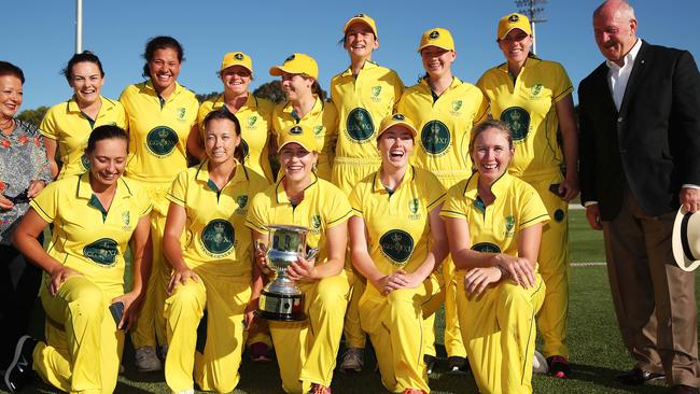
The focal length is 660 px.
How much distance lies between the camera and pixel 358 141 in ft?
18.5

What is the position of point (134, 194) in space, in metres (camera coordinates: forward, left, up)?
(4.70, 1.55, 0.02)

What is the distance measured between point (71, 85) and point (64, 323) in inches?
83.2

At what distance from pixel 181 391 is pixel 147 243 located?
1116mm

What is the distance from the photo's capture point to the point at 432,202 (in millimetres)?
4727

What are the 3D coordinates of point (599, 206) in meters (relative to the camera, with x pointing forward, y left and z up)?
(4.83, -1.84, -0.07)

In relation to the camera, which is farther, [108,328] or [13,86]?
[13,86]

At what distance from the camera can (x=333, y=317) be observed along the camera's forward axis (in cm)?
420

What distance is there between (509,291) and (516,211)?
0.66 m

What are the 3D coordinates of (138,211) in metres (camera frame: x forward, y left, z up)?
(4.68, 1.51, -0.10)

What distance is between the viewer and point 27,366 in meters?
4.54

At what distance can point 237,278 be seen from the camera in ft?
15.8

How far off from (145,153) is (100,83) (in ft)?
2.23

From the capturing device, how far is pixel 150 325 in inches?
206

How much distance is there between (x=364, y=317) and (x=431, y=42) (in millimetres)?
2311

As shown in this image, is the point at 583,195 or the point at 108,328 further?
the point at 583,195

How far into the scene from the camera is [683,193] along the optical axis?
432cm

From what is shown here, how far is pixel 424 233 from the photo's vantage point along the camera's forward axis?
15.6 feet

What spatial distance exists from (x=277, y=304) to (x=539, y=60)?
9.92ft

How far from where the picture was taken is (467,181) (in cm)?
460

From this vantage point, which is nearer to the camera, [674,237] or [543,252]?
[674,237]
